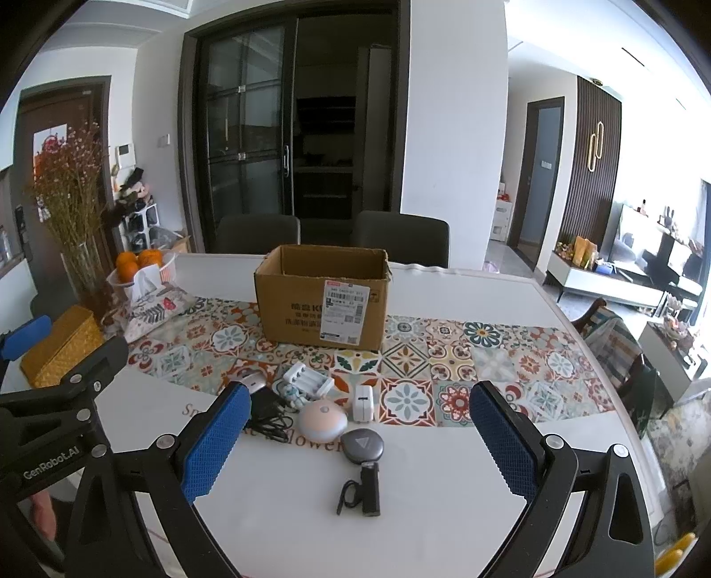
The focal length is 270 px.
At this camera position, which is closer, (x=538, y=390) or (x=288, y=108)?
(x=538, y=390)

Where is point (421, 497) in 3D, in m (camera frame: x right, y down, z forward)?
(0.080, 0.248, 0.287)

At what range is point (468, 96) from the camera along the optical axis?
44.90 inches

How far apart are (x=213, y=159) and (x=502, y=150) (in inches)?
76.36

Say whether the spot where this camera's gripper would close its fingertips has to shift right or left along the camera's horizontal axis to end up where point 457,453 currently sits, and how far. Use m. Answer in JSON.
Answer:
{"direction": "right", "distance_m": 0.143}

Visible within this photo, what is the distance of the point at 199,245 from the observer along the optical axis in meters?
1.873

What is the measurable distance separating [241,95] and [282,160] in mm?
609

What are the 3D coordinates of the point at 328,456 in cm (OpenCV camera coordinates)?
(-4.3, 20.9, 33.9)

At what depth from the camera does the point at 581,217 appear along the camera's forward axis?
202.2 centimetres

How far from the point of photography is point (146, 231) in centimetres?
159.3

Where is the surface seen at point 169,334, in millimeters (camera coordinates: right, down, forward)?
(-446, 65, 532)

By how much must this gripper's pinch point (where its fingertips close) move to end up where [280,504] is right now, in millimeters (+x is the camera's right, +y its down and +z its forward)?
(-101, 215, 142)

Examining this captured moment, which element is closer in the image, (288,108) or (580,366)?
(580,366)

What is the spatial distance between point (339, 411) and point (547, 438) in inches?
13.39

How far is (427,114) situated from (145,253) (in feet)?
4.970

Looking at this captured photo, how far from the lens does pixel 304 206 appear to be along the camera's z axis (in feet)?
11.479

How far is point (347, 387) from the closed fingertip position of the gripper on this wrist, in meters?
0.334

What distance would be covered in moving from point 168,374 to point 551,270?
9.966 ft

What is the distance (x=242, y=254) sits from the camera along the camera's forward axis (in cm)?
91.2

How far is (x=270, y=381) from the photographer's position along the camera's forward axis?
0.449 m

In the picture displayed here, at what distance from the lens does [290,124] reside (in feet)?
4.678

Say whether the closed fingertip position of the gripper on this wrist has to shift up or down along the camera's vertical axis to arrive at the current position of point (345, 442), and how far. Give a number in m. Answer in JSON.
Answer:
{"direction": "down", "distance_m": 0.146}

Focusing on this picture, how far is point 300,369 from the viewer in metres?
0.453

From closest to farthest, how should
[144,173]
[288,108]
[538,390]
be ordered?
[538,390]
[288,108]
[144,173]

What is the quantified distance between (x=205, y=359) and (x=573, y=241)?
3.094 metres

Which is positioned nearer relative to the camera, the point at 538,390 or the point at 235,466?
the point at 235,466

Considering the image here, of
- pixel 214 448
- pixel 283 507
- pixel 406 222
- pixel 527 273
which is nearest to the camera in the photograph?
pixel 214 448
